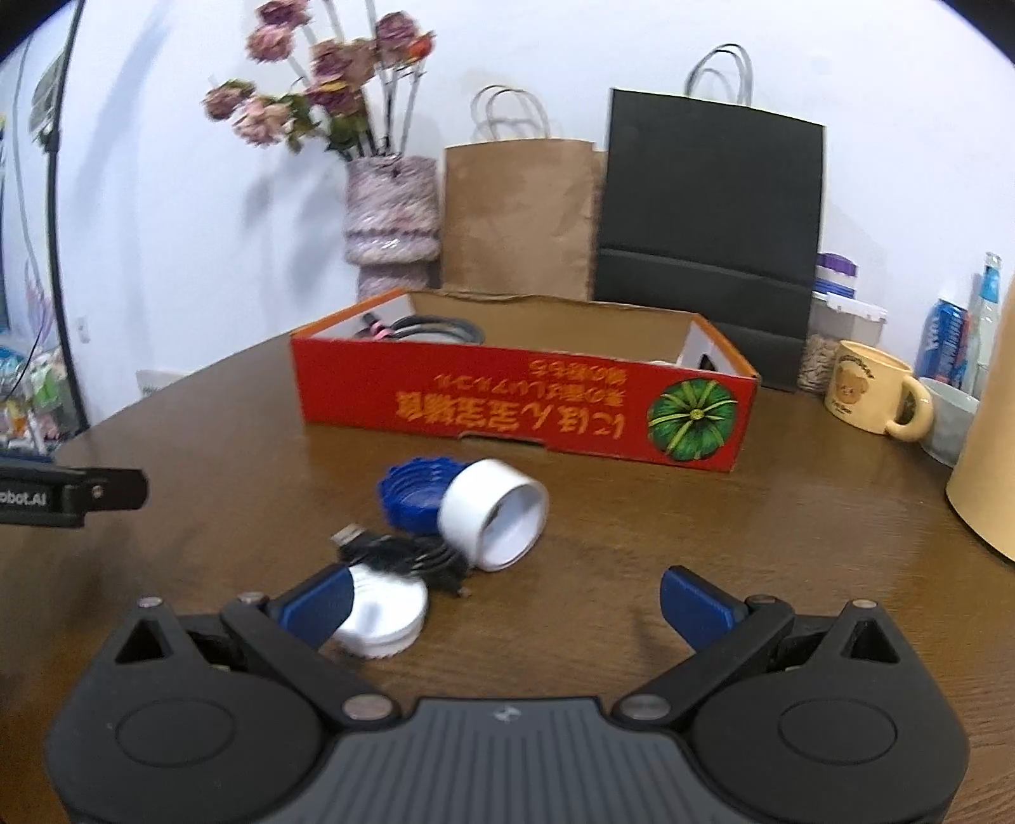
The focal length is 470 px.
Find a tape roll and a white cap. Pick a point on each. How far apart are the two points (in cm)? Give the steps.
Tape roll: at (481, 521), depth ≈ 18.9 cm
White cap: at (382, 625), depth ≈ 16.3 cm
Gap in the image plane ≈ 5.1 cm
Depth gap = 18.9 − 16.3 = 2.6 cm
Total distance = √(gap in the image plane² + depth gap²) = √(5.1² + 2.6²) = 5.7 cm
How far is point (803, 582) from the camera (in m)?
0.20
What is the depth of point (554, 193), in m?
0.51
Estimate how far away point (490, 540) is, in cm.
21.8
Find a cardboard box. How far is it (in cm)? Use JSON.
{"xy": [565, 376], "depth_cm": 28.6}
